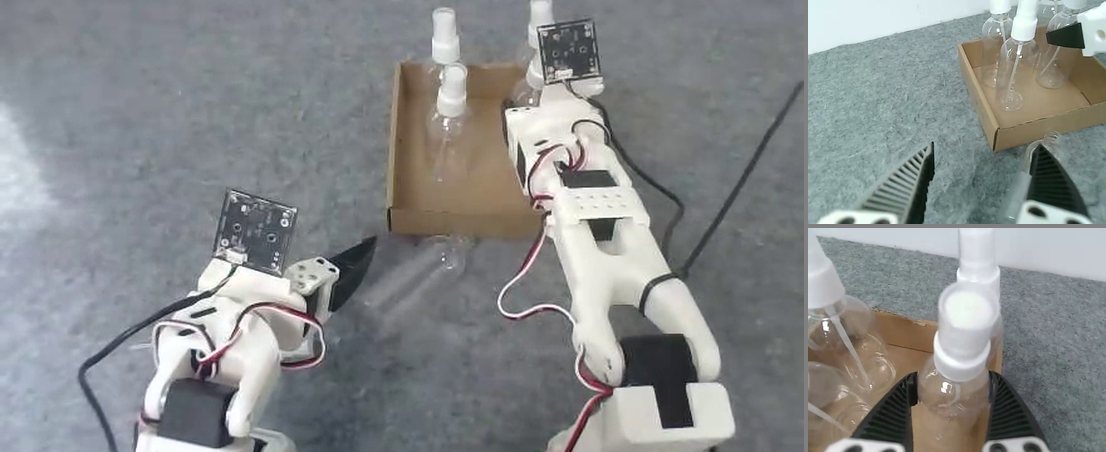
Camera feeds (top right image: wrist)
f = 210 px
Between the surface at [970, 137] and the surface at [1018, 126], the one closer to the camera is the surface at [1018, 126].
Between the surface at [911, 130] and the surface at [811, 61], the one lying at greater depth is the surface at [811, 61].
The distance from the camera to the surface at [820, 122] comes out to thirty-four centimetres.
